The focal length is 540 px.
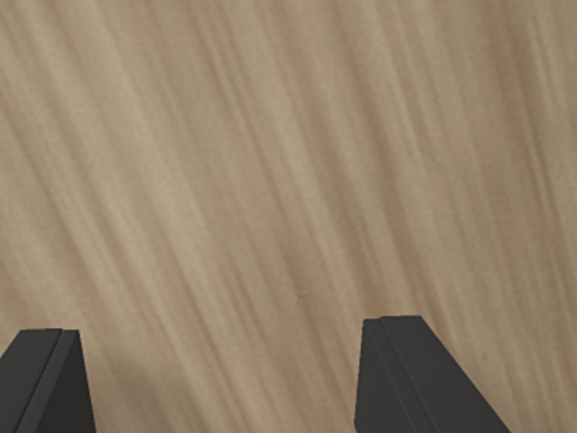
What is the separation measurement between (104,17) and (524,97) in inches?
2.28

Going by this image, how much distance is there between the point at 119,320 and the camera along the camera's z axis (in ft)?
0.247

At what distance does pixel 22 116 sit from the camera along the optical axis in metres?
0.068

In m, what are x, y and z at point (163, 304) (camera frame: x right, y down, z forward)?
(-0.018, 0.013, 0.076)

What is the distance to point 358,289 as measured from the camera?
81mm

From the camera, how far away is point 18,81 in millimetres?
67

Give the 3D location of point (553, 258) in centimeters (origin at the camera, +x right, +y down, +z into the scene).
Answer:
(3.9, 0.6, 8.5)

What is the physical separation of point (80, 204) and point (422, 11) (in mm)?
52

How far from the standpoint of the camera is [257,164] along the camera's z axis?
75 mm

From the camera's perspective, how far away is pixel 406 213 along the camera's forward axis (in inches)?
3.13

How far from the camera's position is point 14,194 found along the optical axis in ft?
0.228

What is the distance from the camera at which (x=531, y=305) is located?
0.086m

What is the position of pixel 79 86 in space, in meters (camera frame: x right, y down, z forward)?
(-0.027, -0.017, 0.069)

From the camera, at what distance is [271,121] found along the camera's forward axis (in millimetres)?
74

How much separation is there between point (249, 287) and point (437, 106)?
0.036 meters
